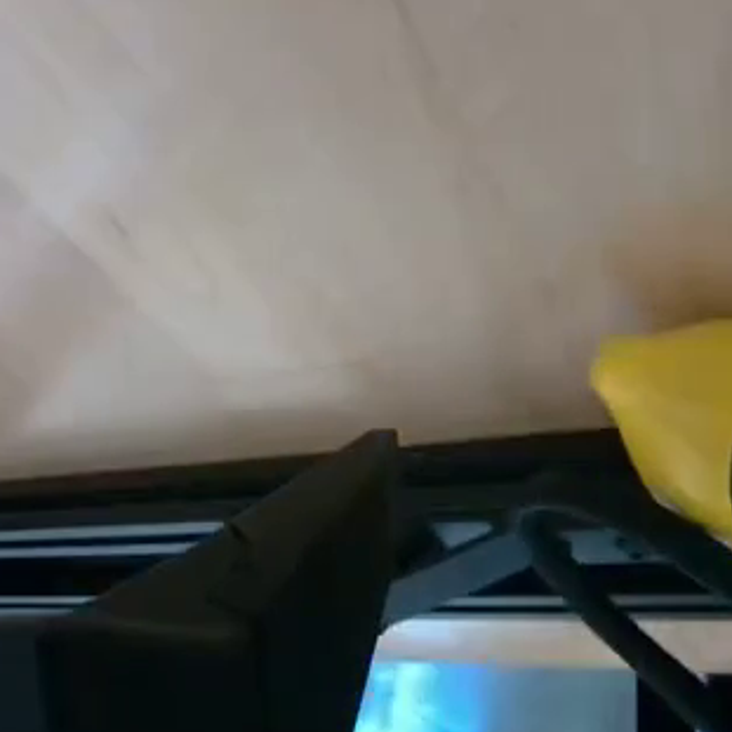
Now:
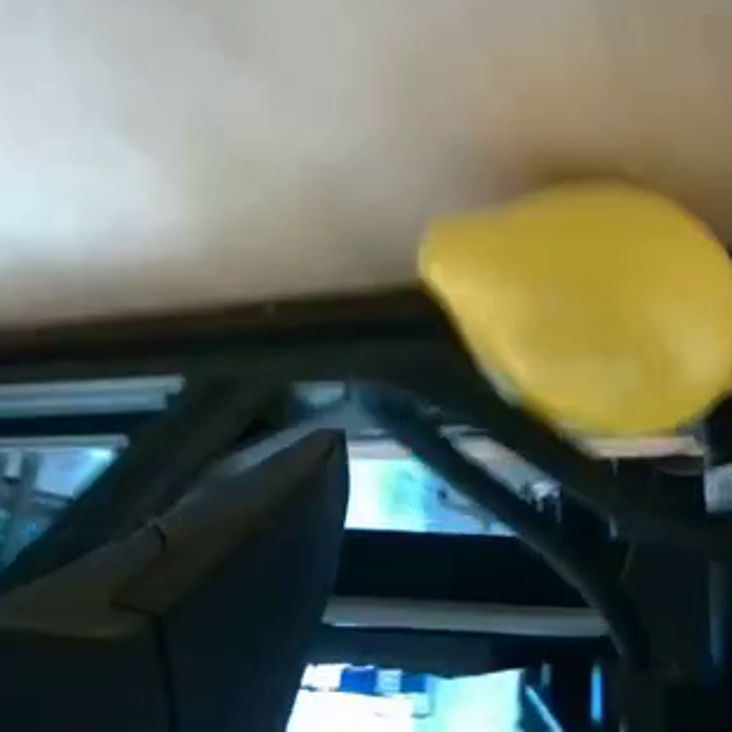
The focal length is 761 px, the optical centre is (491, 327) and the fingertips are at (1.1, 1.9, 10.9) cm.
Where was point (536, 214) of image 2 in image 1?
[697, 336]
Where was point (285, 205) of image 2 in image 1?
[457, 341]
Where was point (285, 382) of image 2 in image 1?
[429, 523]
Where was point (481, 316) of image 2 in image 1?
[645, 424]
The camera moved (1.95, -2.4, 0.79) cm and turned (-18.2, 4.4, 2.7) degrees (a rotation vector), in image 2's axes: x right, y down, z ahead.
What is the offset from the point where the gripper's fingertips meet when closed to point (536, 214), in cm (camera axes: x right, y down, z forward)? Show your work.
Match in image 1: (697, 336)
Lens distortion: small
With the camera's turn undone = (697, 336) rotated by (18.2, -4.4, -2.7) degrees = (638, 80)
Disparity in y = 80 - 214 = -134 px
Pixels from centre = 80 - 327 = -247 px
Depth = (focal length * move down - pixels from centre * move ahead) / disparity = (761 * (-2.4) - (-247) * 0.79) / (-134) = (-1826.4 - (-195.13)) / (-134) = -1631.27 / (-134) = 12.2 cm
Right of the camera = (x - centre x) * depth / focal length = (536 - 491) * 12.2 / 761 = 0.7 cm
Down from the camera = (y - centre y) * depth / focal length = (214 - 327) * 12.2 / 761 = -1.8 cm
Offset = (right, down, depth) - fingertips = (0.7, -1.8, 12.2) - (1.1, 1.9, 10.9) = (-0.4, -3.7, 1.3) cm
Is that point where the fingertips would close? no
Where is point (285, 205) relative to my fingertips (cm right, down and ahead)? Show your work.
Match in image 1: (457, 341)
Lens distortion: small
With the camera's turn undone = (457, 341) rotated by (18.2, -4.4, -2.7) degrees = (389, 95)
Disparity in y = 95 - 205 = -110 px
Pixels from centre = 95 - 327 = -232 px
Depth = (focal length * move down - pixels from centre * move ahead) / disparity = (761 * (-2.4) - (-232) * 0.79) / (-110) = (-1826.4 - (-183.28)) / (-110) = -1643.12 / (-110) = 14.9 cm
Right of the camera = (x - centre x) * depth / focal length = (285 - 491) * 14.9 / 761 = -4.0 cm
Down from the camera = (y - centre y) * depth / focal length = (205 - 327) * 14.9 / 761 = -2.4 cm
Offset = (right, down, depth) - fingertips = (-4.0, -2.4, 14.9) - (1.1, 1.9, 10.9) = (-5.1, -4.3, 4.0) cm
Is that point where the fingertips would close? no
